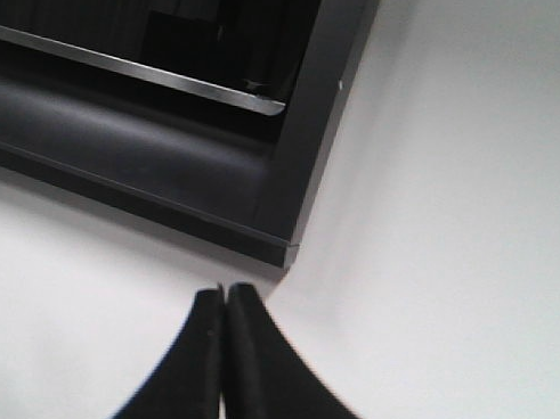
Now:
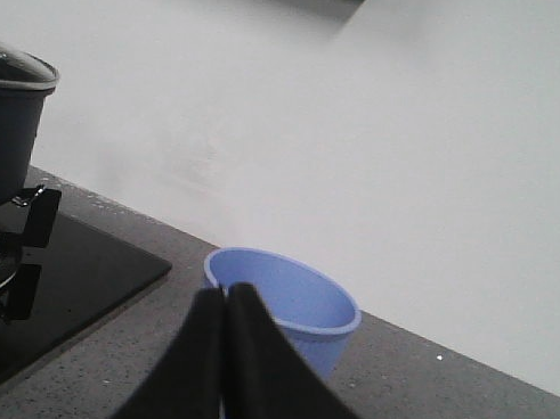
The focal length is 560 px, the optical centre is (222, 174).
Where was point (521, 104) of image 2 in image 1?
[441, 403]
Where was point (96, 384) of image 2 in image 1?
out of view
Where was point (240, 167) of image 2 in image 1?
out of view
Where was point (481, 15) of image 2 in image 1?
[393, 308]
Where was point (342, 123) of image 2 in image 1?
hidden
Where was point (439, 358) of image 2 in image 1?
out of view
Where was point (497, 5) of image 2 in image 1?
[407, 300]
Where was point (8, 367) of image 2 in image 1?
out of view
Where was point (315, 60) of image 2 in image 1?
hidden
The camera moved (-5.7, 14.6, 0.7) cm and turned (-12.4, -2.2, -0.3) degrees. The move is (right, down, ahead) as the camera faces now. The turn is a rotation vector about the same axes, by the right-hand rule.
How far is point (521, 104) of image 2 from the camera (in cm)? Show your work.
Same point in image 1: (441, 403)
Lens distortion: small
With the camera's turn undone = (441, 403) rotated by (12.4, 2.2, 0.3) degrees = (451, 275)
Parallax in y = 275 - 104 = 171 px
Pixels from centre = 275 - 174 = 101 px
Depth = (focal length * move down - pixels from centre * move ahead) / parallax = (560 * 14.6 - 101 * 0.7) / 171 = (8176 - 70.7) / 171 = 8105.3 / 171 = 47.4 cm
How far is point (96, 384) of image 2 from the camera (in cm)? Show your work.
Same point in image 1: out of view, so can't triangulate
Depth ≈ 33.5 cm
